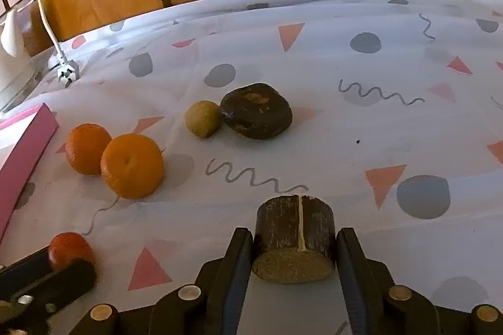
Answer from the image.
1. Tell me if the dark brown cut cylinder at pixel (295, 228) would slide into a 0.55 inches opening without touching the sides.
No
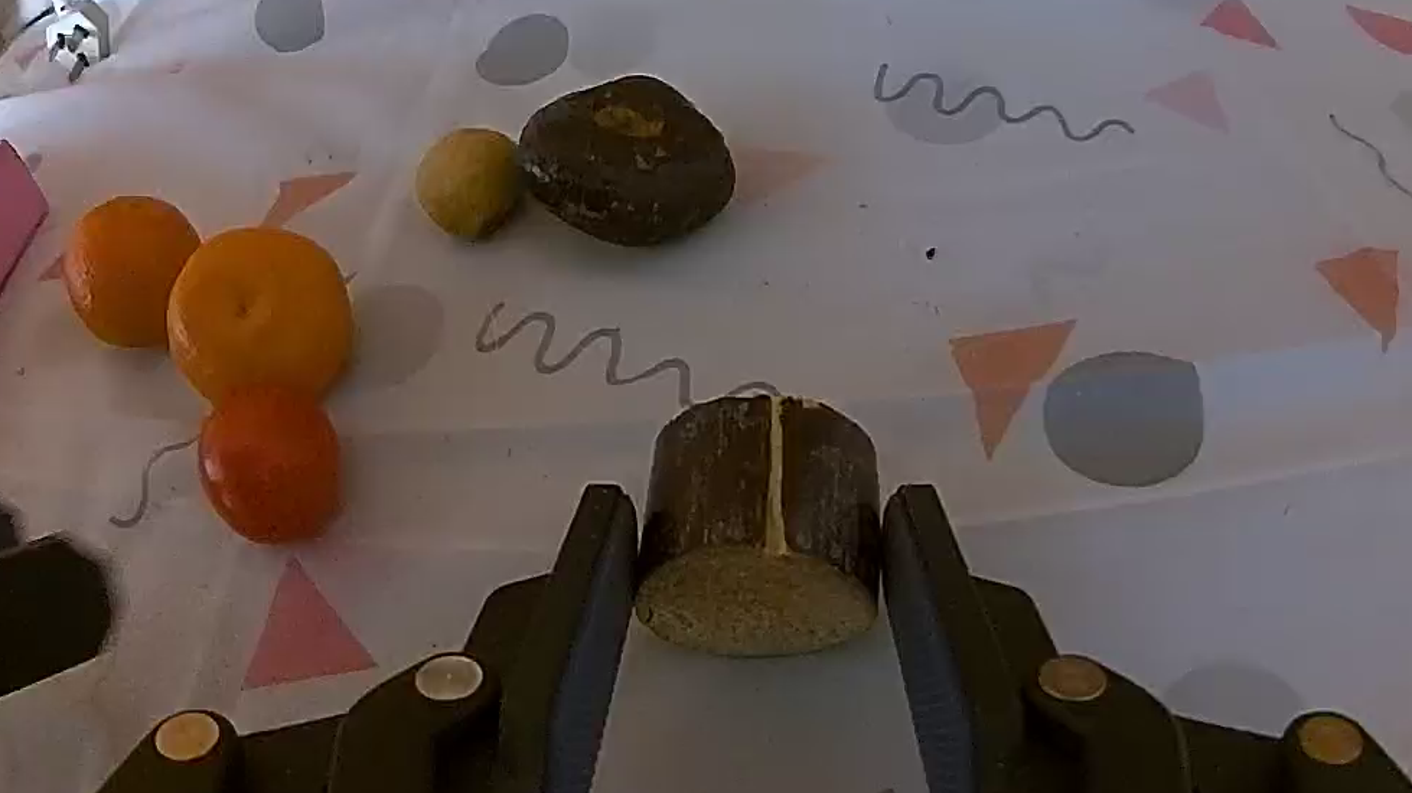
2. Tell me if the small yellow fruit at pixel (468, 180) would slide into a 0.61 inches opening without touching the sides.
No
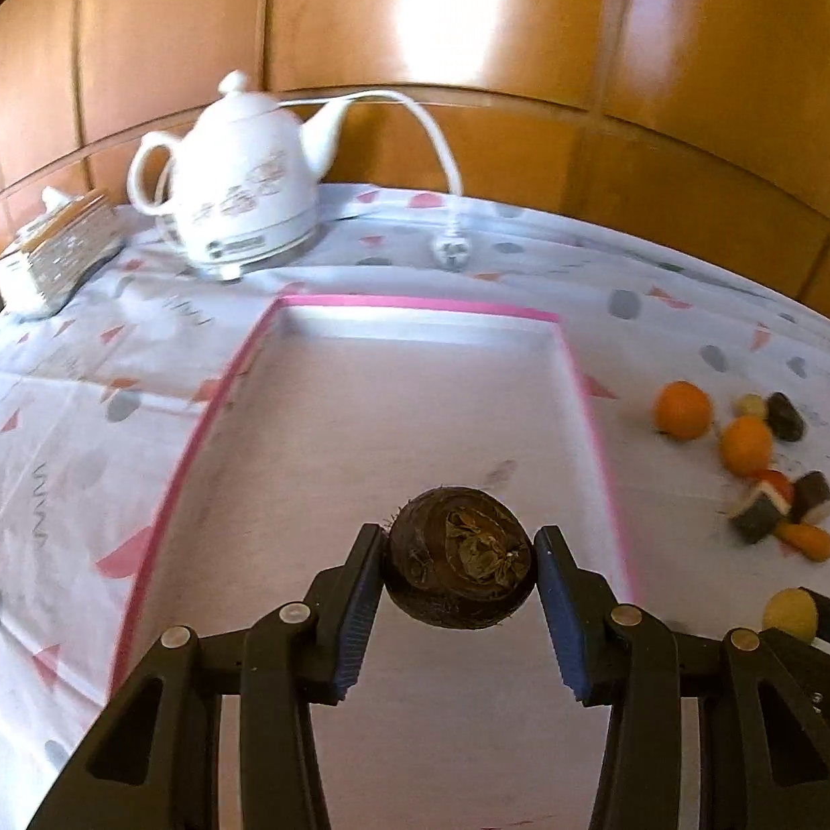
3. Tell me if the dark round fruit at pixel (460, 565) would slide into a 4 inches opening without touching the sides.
Yes
